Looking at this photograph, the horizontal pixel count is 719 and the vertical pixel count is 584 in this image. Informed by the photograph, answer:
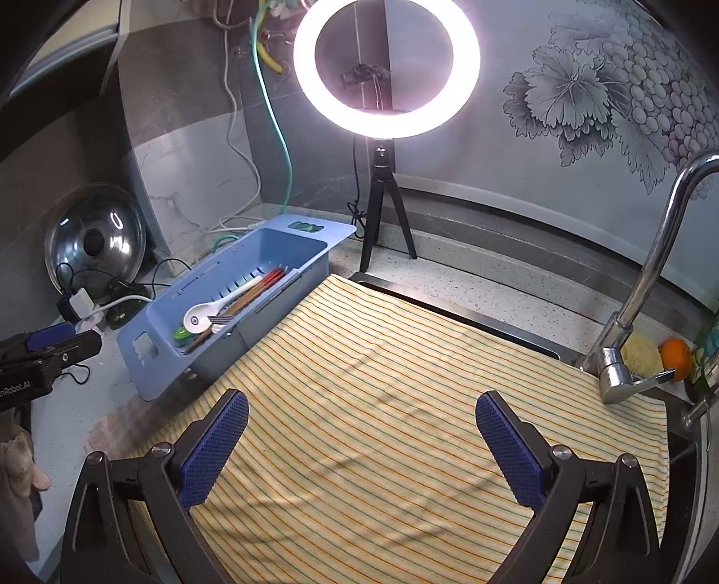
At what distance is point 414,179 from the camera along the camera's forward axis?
18.61 inches

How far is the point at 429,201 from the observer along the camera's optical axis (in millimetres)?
482

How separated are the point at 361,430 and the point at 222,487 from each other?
0.468 feet

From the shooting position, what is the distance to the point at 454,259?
0.458 m

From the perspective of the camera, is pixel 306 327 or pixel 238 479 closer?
pixel 238 479

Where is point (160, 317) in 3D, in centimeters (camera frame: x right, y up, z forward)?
(-30.4, -0.8, 34.2)

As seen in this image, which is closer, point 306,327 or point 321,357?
point 321,357

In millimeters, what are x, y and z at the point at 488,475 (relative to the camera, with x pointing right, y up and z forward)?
(106, -138, 187)

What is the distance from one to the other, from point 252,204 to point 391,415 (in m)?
0.645

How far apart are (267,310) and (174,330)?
18.8cm

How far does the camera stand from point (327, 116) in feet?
1.085

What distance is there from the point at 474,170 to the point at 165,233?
0.636m

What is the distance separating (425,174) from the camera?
45.6 centimetres

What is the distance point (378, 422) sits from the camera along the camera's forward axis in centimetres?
24.1

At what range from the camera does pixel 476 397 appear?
0.246 metres

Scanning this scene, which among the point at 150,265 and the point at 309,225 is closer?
the point at 309,225

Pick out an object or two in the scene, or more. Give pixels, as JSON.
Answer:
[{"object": "orange", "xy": [675, 356]}]

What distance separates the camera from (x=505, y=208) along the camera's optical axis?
16.06 inches
